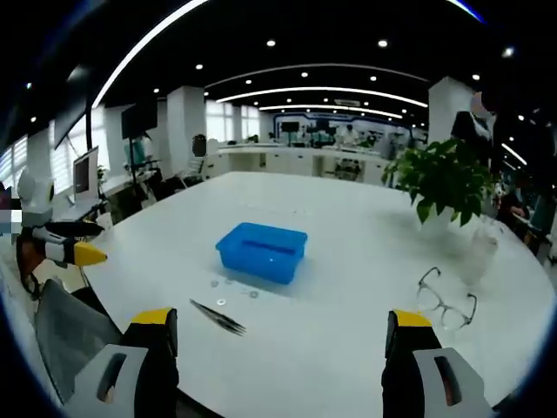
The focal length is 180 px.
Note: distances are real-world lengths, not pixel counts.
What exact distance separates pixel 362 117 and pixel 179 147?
536.5 centimetres

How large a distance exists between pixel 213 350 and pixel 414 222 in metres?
0.728

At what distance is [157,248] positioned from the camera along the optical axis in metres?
0.428

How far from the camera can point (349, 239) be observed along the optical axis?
477 mm

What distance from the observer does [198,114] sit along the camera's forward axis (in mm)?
3538

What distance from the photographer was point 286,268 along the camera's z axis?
0.316 meters

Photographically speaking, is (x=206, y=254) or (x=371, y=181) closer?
(x=206, y=254)

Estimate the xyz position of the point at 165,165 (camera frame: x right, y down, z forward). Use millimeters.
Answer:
(-2917, -1467, 3859)

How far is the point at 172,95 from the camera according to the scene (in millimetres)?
2868

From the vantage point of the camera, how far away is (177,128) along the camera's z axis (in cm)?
324.8

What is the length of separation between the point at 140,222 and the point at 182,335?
0.559 metres

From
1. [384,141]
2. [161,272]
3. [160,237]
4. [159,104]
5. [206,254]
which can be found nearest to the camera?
[161,272]

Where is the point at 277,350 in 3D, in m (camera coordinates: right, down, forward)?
(-0.005, 0.179, 0.216)

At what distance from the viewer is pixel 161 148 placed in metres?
3.638

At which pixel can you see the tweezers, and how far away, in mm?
(219, 317), 264 mm

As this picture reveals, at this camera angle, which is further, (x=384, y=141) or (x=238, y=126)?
(x=238, y=126)

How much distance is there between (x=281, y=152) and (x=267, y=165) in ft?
1.055

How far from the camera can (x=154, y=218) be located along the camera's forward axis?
60.6cm
